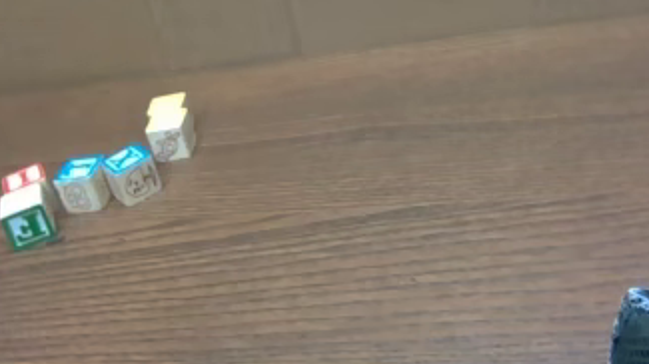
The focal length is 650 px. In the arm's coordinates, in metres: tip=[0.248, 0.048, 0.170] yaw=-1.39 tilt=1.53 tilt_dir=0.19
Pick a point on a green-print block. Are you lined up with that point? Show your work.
Green-print block: pixel (28, 227)
Going straight down, the gripper lands: below the picture
Offset right in the picture ~ -0.232 m
Offset up in the picture ~ 0.290 m
Picture right, in the arm's axes = (cos(yaw), sin(yaw)) = (cos(-1.39), sin(-1.39)) = (0.180, -0.984)
Picture up, in the arm's axes = (-sin(yaw), cos(yaw)) = (0.984, 0.180)
Move = offset right * picture right + offset up * picture up = -0.232 * (0.180, -0.984) + 0.290 * (0.984, 0.180) = (0.244, 0.280) m
Goal = tip + move = (0.248, 0.048) + (0.244, 0.280) = (0.492, 0.328) m
Length of the move = sqrt(0.244**2 + 0.280**2) = 0.371 m
Lined up (within 0.02 m)? 0.371 >= 0.02, so no
